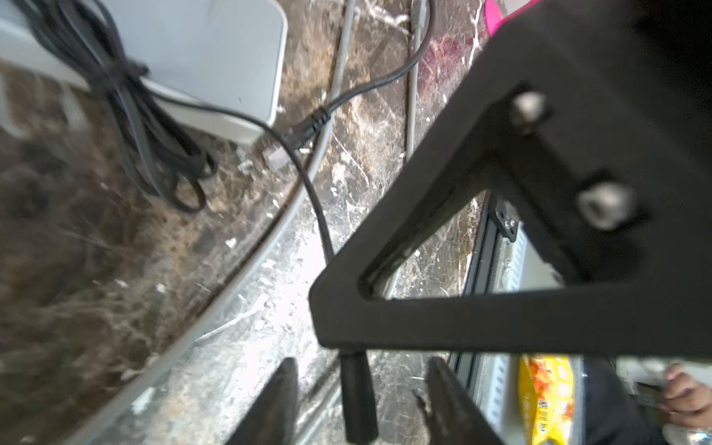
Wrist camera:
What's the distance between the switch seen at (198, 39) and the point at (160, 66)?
21 mm.
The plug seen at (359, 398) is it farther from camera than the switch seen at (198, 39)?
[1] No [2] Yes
1
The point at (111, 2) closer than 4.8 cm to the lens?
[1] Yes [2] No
2
